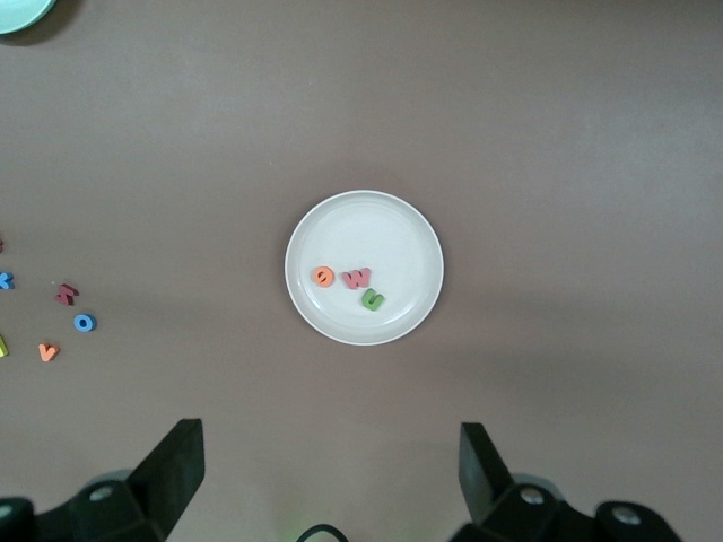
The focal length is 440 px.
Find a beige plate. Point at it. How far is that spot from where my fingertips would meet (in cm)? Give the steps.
Where the fingertips would meet: at (335, 431), depth ≈ 16.4 cm
Beige plate: at (384, 232), depth ≈ 55.5 cm
Ahead = object depth - fingertip depth = 55.5 - 16.4 = 39.1 cm
Right of the fingertips ≈ 3.7 cm
Down from the fingertips ≈ -11.1 cm
Distance = √(ahead² + right² + down²) = √(39.1² + 3.7² + (-11.1)²) = 40.8 cm
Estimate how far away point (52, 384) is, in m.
0.621
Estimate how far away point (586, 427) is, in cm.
60.7
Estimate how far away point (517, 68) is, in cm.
51.5
